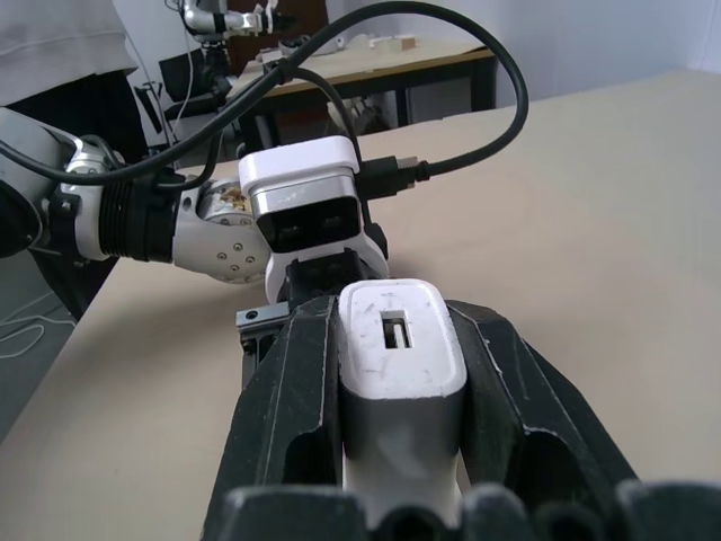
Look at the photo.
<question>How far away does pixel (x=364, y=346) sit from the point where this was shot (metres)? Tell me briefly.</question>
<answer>The camera is 0.081 m from pixel (x=364, y=346).</answer>
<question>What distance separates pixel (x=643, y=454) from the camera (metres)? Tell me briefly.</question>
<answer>I'd estimate 0.182 m.</answer>
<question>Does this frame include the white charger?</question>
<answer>Yes.</answer>
